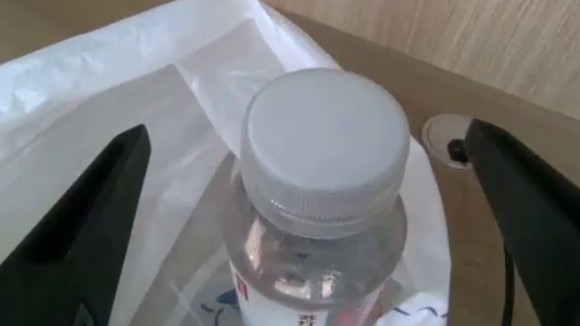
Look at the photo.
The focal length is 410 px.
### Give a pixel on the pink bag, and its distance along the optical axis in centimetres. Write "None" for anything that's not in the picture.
None

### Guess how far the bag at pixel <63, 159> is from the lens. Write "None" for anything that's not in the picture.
It's about 31.0 centimeters away.

